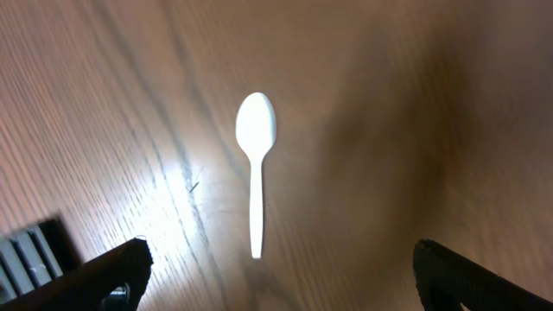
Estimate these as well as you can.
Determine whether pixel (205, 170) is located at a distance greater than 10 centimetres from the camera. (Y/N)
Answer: Y
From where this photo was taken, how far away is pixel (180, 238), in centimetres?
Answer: 29.3 centimetres
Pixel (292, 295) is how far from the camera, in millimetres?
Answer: 298 millimetres
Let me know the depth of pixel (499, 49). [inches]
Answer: 10.9 inches
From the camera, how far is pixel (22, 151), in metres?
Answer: 0.288 metres
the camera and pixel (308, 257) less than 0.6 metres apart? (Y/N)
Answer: Y
